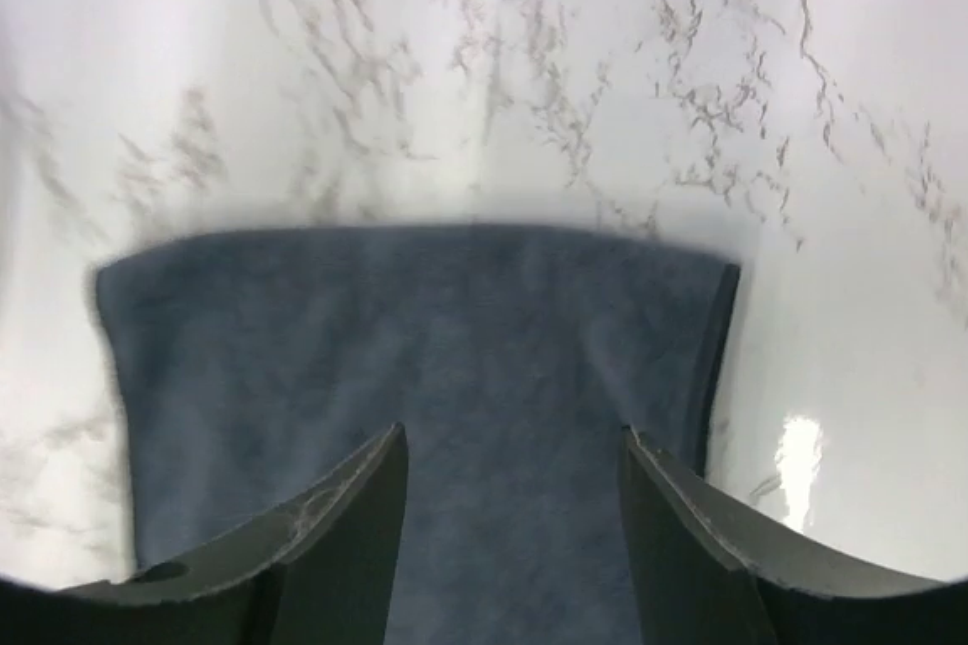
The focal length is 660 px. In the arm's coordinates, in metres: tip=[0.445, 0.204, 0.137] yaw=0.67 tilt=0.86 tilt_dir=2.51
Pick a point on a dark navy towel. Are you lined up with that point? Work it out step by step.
Dark navy towel: at (515, 341)
Spot straight below the gripper: (599, 396)
Error right in the picture ~ -0.036 m
Error up in the picture ~ 0.021 m
Picture right, in the arm's axes = (cos(yaw), sin(yaw)) = (cos(0.67), sin(0.67)) = (0.784, 0.621)
Picture up, in the arm's axes = (-sin(yaw), cos(yaw)) = (-0.621, 0.784)
Move = error right * picture right + error up * picture up = -0.036 * (0.784, 0.621) + 0.021 * (-0.621, 0.784) = (-0.041, -0.006) m
New position = tip + move = (0.445, 0.204) + (-0.041, -0.006) = (0.404, 0.198) m
Length of the move = sqrt((-0.041)**2 + (-0.006)**2) = 0.041 m
Lined up (within 0.02 m)? 0.041 >= 0.02, so no
